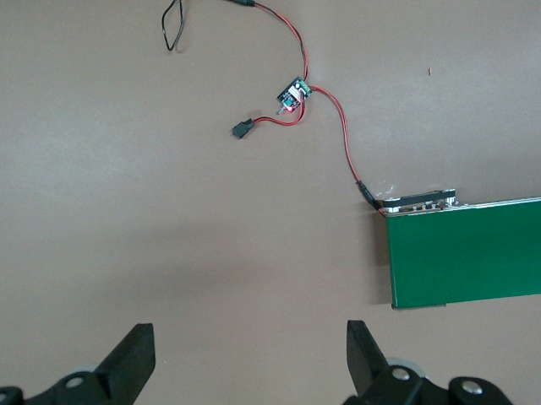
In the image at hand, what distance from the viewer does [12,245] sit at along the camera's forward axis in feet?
1.975

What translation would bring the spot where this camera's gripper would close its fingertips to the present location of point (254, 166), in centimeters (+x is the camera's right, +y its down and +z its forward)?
(-2.1, -13.1, 40.2)

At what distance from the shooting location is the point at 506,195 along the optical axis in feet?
1.820

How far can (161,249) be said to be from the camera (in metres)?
0.593

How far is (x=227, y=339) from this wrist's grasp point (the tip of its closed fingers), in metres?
0.490

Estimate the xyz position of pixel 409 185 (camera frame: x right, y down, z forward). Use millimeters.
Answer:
(234, -36, 560)

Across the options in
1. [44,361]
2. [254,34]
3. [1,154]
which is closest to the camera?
[254,34]

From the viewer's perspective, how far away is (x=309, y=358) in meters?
0.609

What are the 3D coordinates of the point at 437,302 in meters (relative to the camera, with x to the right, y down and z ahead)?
(0.258, 0.151, 0.510)

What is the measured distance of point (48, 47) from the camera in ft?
1.814

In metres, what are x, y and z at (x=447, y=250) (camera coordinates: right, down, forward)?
(0.269, 0.068, 0.503)

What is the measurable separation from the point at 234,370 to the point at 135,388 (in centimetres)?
54.5

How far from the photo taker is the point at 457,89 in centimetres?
53.6

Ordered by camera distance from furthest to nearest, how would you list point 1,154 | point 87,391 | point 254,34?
point 1,154 > point 254,34 > point 87,391

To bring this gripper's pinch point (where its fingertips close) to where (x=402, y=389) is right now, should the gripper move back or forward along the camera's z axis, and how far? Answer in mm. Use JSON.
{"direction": "back", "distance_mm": 67}

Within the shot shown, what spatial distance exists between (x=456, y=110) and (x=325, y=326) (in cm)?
43.9

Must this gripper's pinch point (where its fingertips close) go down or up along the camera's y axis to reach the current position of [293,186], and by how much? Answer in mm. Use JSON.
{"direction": "up", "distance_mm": 96}

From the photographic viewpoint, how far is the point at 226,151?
565 millimetres

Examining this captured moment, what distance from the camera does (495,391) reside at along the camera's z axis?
9.4cm

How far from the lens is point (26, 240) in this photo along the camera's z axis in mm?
600

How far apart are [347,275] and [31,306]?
59.6 centimetres

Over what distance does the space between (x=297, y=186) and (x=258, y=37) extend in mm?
255

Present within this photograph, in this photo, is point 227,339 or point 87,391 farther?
point 227,339

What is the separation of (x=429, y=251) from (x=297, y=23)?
1.389 ft

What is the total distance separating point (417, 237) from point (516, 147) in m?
0.240

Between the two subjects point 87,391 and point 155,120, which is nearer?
point 87,391

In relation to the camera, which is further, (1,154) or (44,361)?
(44,361)
